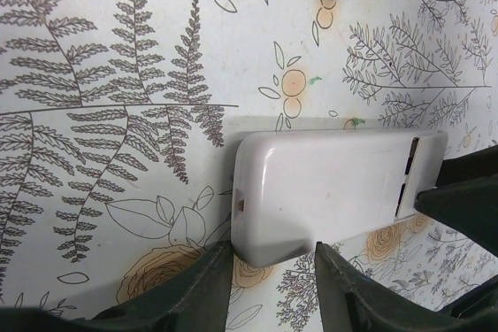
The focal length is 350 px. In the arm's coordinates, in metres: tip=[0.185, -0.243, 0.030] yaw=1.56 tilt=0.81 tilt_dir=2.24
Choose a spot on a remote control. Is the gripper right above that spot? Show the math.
Remote control: pixel (337, 192)
Where the gripper would land: (272, 249)
Error right in the picture: about 0.030 m
Error up in the picture: about 0.021 m
Picture right, in the arm's axes = (cos(yaw), sin(yaw)) = (cos(1.56), sin(1.56)) = (0.011, 1.000)
Picture up, in the arm's axes = (-sin(yaw), cos(yaw)) = (-1.000, 0.011)
Move = error right * picture right + error up * picture up = 0.030 * (0.011, 1.000) + 0.021 * (-1.000, 0.011) = (-0.021, 0.030) m
New position = tip + move = (0.185, -0.243) + (-0.021, 0.030) = (0.164, -0.213) m
Distance to move = sqrt((-0.021)^2 + 0.030^2) = 0.037 m
Lined up (within 0.02 m)? 0.037 >= 0.02, so no
